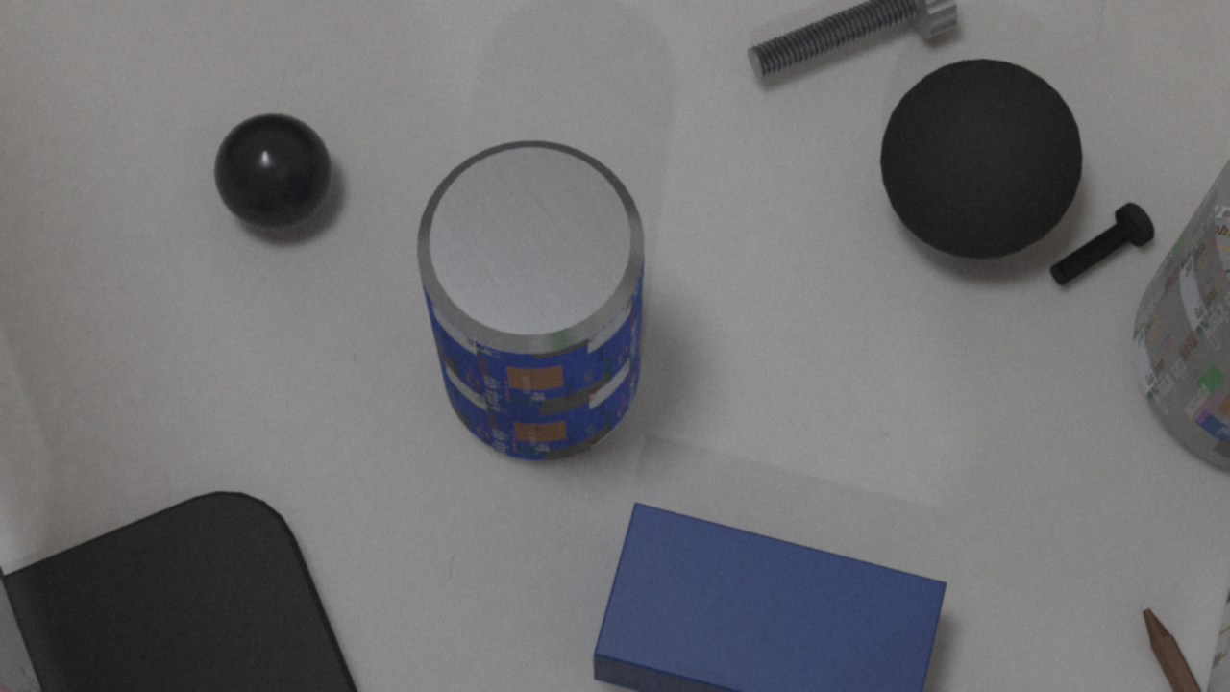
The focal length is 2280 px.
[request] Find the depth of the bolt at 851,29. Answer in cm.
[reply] 79.3 cm
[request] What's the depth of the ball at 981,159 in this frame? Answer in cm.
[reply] 72.9 cm
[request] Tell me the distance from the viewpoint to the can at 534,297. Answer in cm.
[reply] 65.1 cm
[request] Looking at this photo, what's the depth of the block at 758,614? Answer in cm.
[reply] 70.3 cm
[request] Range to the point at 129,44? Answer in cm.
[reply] 81.1 cm
